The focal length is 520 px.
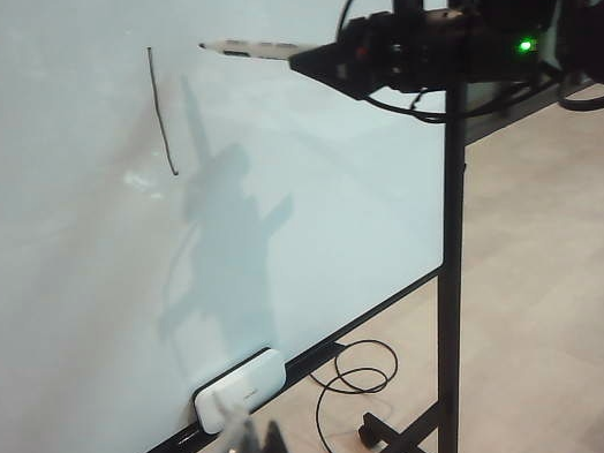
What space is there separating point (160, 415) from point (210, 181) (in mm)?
289

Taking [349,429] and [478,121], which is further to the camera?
[478,121]

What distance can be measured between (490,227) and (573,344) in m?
0.876

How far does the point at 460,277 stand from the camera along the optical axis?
989 mm

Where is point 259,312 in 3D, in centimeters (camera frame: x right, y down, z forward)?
(-5.6, 11.5, 69.2)

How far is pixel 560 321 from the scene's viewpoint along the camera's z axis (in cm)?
181.5

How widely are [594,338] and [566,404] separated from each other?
1.114 feet

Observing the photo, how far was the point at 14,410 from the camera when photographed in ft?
1.702

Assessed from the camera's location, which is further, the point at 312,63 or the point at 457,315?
the point at 457,315

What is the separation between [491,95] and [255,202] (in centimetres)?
32.1

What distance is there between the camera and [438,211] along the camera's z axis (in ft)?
2.948

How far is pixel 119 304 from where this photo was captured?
1.840 feet

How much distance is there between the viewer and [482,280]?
2096 millimetres

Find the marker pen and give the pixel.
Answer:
(247,47)

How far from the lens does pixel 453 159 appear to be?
0.868 metres

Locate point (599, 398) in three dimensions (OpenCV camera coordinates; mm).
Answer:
(852, 492, 1489)

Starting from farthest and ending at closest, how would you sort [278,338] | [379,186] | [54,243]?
[379,186] → [278,338] → [54,243]

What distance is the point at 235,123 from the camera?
594mm

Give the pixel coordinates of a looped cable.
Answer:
(349, 372)
